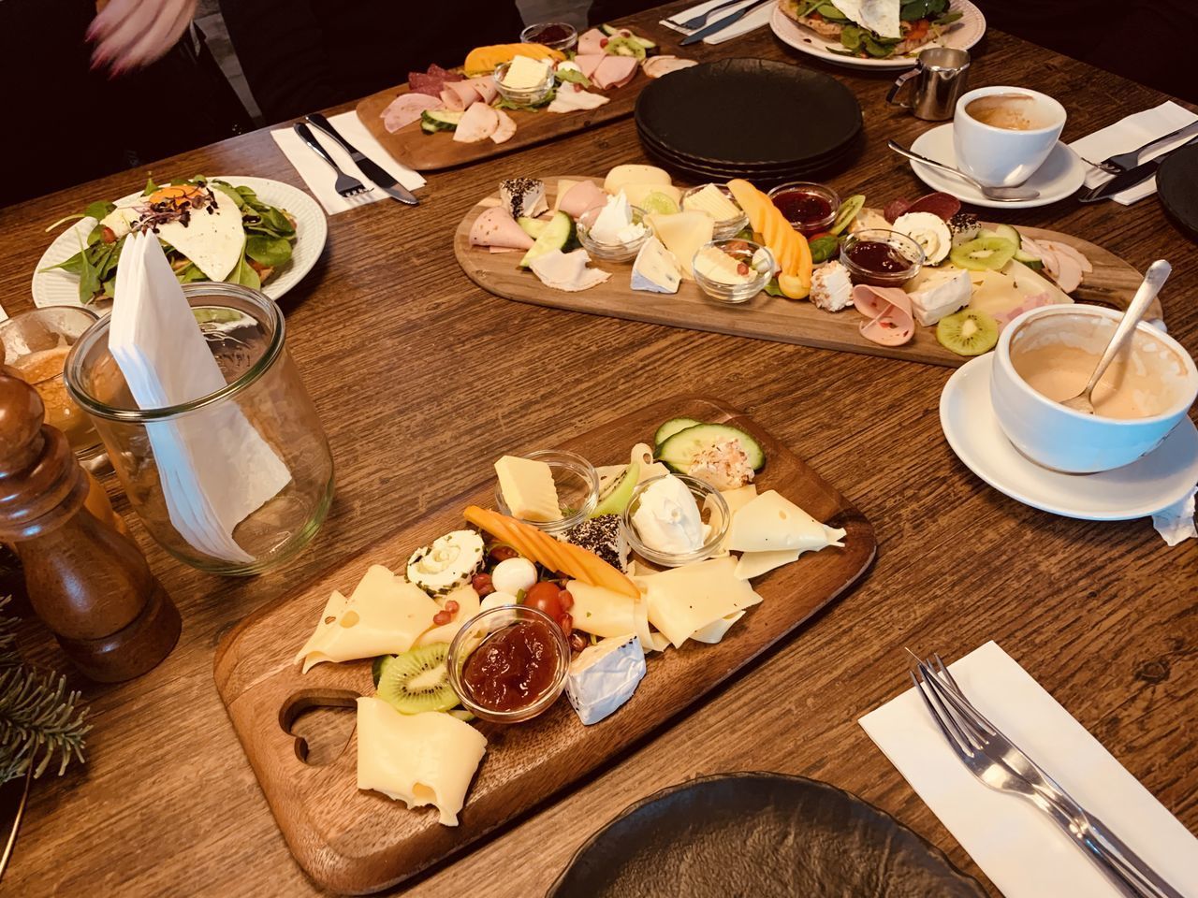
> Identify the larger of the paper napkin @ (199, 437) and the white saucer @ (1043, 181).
The paper napkin.
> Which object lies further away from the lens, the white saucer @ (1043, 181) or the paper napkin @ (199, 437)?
The white saucer.
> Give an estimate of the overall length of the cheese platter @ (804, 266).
Around 0.523 metres.
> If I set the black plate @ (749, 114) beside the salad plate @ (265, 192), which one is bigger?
The salad plate.
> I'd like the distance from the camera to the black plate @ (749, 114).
Around 0.952 metres.
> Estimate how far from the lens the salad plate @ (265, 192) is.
Around 0.894 metres.
